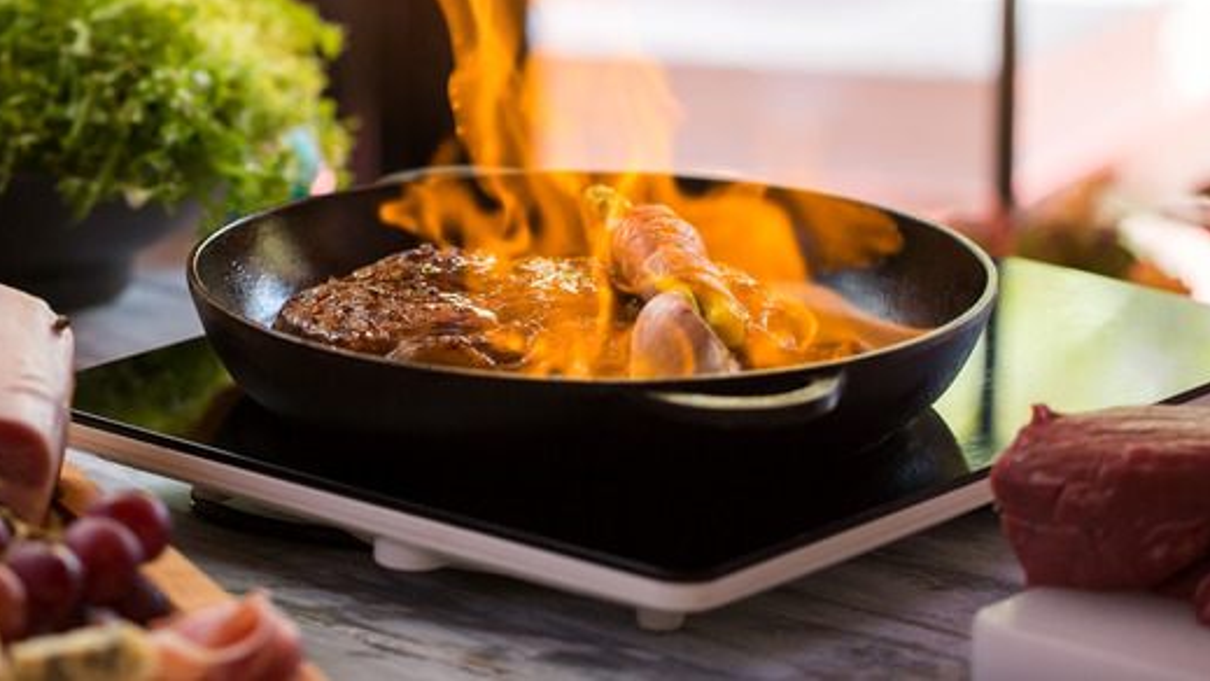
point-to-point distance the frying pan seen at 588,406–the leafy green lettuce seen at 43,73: 18.9 in.
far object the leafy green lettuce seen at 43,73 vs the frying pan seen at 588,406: The leafy green lettuce.
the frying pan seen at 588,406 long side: 10.7 in.
